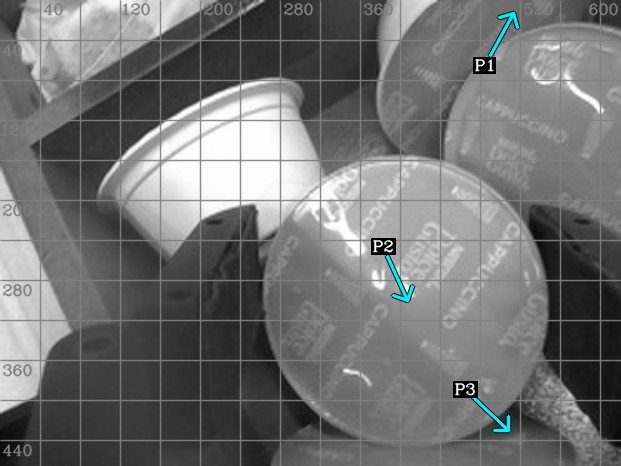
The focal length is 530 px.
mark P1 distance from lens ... 10.8 cm
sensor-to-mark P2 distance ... 8.2 cm
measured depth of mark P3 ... 8.6 cm
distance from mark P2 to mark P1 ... 6.9 cm
